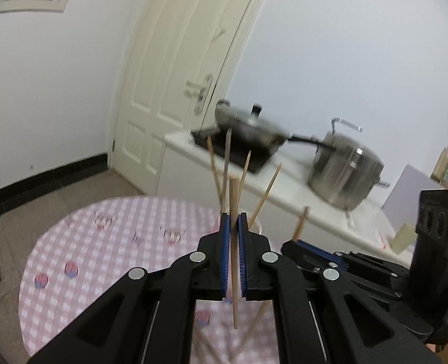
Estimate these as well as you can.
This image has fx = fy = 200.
[INFO] the pink checked table at (104,244) camera distance: 260 millimeters
[INFO] the steel pot at (343,177) observed depth: 505 millimeters
[INFO] Euclidean the steel pot at (343,177)–the pink checked table at (104,244): 605 millimeters
[INFO] nearer to lens (the cream door at (175,84) / pixel (111,232)): pixel (111,232)
[INFO] more remote of pixel (289,180) and pixel (191,54): pixel (191,54)
